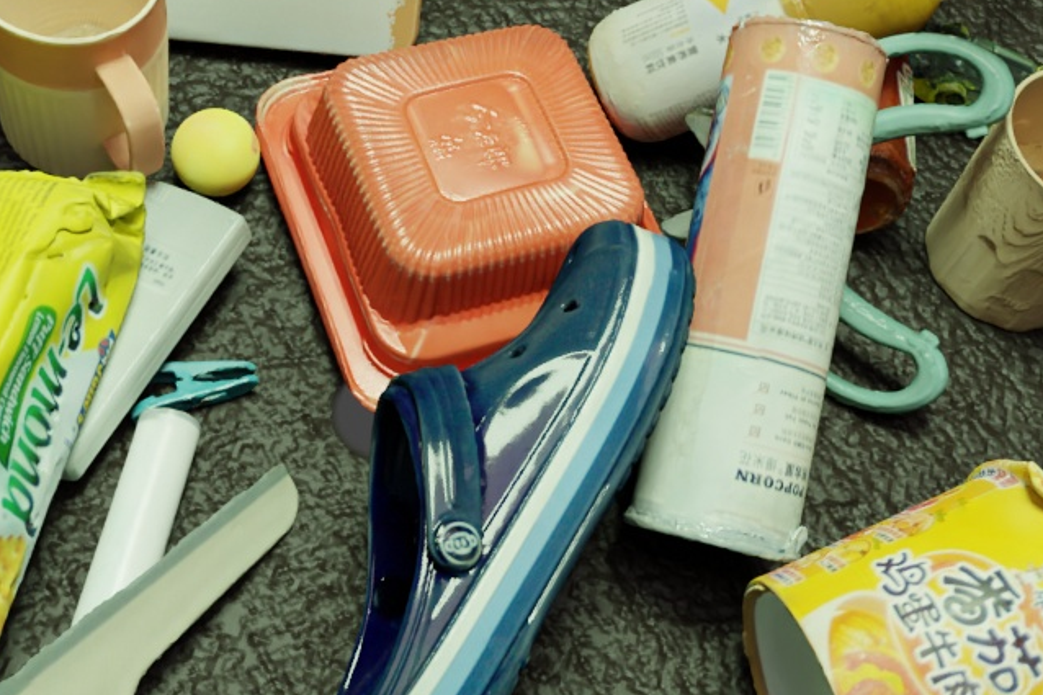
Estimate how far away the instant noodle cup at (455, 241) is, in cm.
67.8
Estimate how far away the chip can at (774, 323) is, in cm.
62.0
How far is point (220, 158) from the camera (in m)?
0.670
